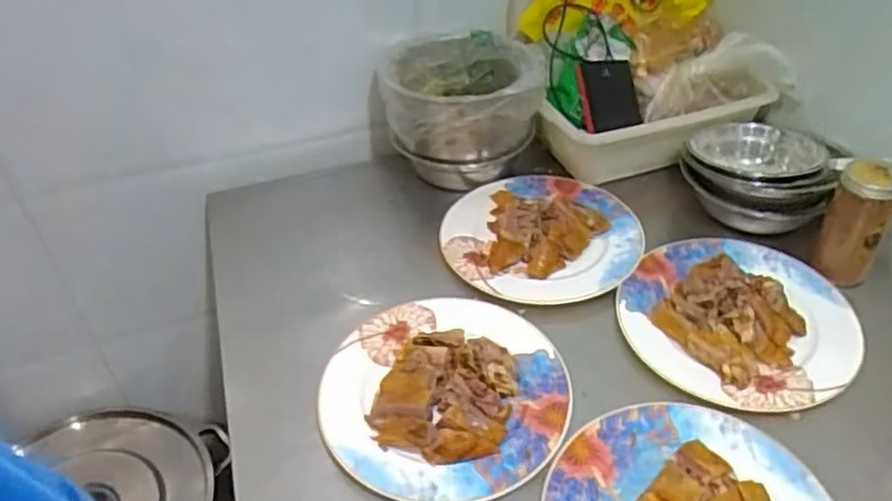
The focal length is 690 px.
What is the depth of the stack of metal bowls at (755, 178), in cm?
92.4
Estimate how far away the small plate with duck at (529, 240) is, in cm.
92.0
